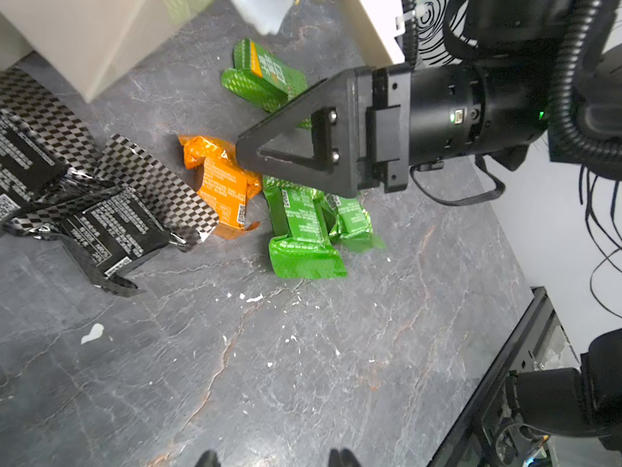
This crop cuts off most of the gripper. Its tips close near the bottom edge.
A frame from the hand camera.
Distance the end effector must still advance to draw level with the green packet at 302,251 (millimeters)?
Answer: 162
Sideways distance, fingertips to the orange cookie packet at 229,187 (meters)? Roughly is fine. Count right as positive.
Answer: -0.03
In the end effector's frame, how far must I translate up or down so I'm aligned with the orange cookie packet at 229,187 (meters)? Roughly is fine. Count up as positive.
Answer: 0.04
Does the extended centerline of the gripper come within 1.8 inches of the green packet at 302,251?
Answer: yes
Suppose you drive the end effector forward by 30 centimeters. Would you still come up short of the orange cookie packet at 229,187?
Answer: no
